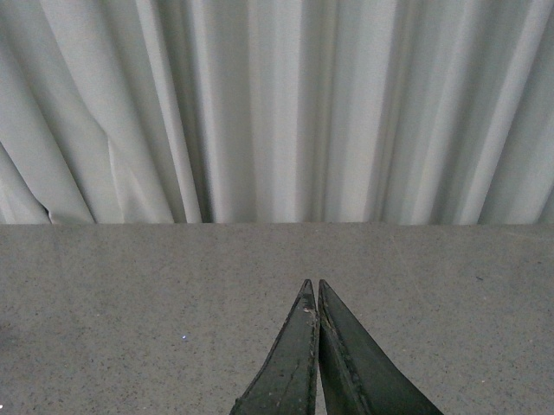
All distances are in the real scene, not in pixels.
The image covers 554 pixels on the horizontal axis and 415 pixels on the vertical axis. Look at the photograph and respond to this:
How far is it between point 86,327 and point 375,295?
39.5 cm

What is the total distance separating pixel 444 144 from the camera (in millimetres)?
583

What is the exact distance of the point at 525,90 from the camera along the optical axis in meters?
0.565

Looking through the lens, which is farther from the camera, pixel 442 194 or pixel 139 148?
pixel 442 194

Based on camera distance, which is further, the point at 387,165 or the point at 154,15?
the point at 387,165

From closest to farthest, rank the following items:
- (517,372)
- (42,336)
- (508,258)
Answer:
(517,372), (42,336), (508,258)

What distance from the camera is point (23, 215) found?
0.662 meters

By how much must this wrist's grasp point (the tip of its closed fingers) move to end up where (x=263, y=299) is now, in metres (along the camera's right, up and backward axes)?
(-0.027, -0.102, -0.388)

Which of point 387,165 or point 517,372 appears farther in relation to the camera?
point 387,165

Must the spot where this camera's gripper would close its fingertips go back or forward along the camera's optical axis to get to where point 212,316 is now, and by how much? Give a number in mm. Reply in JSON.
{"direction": "forward", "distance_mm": 361}

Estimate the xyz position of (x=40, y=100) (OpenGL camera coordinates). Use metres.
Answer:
(-0.382, 0.179, -0.550)

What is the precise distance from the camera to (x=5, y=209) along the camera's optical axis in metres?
0.664

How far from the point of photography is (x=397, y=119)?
1.985ft

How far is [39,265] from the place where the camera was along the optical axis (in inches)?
22.00

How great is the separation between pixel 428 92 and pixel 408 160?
4.95 inches

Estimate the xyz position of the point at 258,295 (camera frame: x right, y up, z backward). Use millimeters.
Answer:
(-27, -121, -497)

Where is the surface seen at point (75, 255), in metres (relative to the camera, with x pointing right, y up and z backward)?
(-0.342, -0.074, -0.580)

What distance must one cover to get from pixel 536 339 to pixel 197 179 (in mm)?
575

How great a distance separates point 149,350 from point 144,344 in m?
0.012

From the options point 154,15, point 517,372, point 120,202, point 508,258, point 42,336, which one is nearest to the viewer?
point 517,372

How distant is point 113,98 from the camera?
523 millimetres

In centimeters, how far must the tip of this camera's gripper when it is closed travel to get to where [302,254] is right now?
48.5

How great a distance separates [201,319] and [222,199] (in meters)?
0.259

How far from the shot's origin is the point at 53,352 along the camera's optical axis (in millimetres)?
415

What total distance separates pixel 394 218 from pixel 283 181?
0.819ft

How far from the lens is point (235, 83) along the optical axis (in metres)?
0.568

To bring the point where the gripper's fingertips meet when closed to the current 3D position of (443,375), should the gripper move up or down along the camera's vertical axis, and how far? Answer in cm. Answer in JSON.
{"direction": "down", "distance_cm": 16.2}
